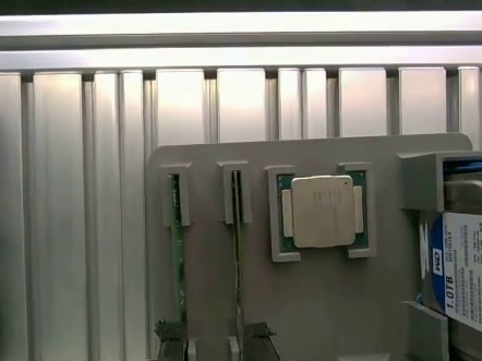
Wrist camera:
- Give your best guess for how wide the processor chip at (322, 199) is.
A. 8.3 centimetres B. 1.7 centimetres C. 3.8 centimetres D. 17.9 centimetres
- C. 3.8 centimetres
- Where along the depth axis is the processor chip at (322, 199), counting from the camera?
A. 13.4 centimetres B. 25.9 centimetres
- B. 25.9 centimetres
